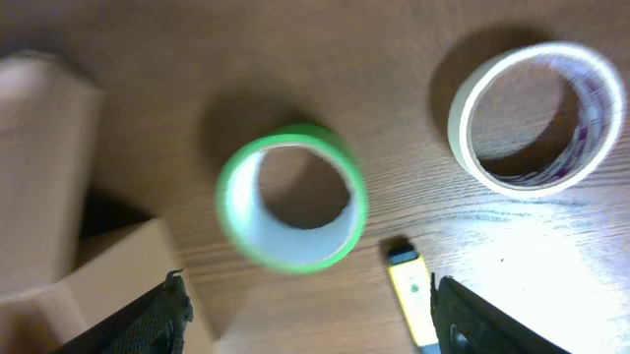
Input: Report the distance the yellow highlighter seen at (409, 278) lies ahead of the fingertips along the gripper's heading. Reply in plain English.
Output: The along-axis distance from the fingertips to the yellow highlighter seen at (409, 278) works out to 114 mm.
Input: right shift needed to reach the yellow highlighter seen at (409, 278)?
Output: Yes.
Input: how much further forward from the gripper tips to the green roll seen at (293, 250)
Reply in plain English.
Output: Along the gripper's pointing direction, the green roll seen at (293, 250) lies ahead of the fingertips by 110 mm.
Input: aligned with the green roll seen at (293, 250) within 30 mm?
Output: No.
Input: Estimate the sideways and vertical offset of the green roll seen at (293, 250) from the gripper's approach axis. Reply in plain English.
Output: To line the gripper up with the green roll seen at (293, 250) in its own frame, it should move 13 mm to the left and 69 mm down.
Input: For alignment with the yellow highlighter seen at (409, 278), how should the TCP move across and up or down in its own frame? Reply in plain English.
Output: The in-plane displacement from the gripper axis to the yellow highlighter seen at (409, 278) amounts to 73 mm to the right and 99 mm down.
